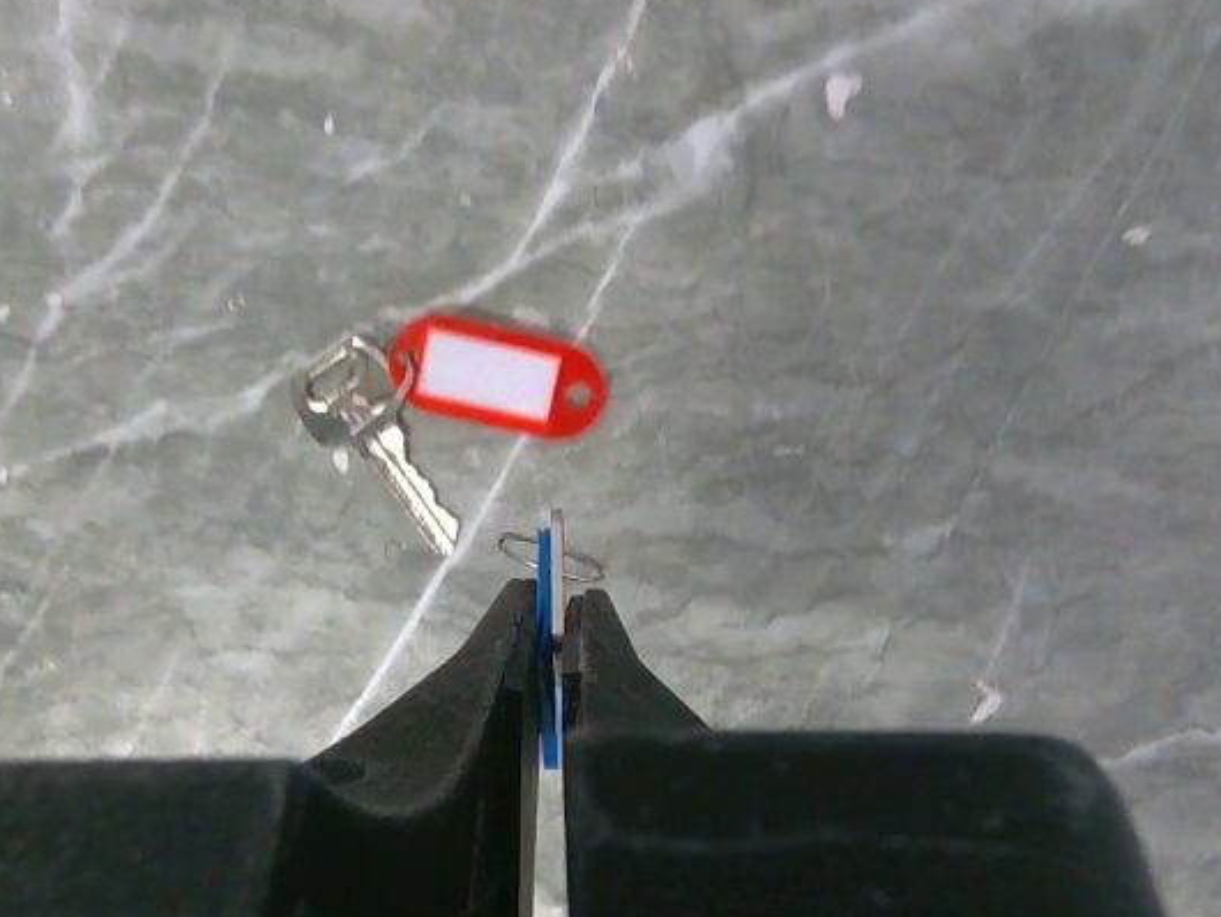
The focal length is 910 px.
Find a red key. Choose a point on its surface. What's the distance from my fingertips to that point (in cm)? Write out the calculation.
Where the fingertips would meet: at (578, 596), depth ~ 14.9 cm
Red key: at (491, 374), depth ~ 20.3 cm
Ahead = object depth - fingertip depth = 20.3 - 14.9 = 5.4 cm
Right of the fingertips ~ -2.1 cm
Down from the fingertips ~ -4.3 cm
Distance = sqrt(ahead**2 + right**2 + down**2) = sqrt(5.4**2 + (-2.1)**2 + (-4.3)**2) = 7.2 cm
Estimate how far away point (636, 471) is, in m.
0.211
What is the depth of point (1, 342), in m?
0.205
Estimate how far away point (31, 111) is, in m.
0.200
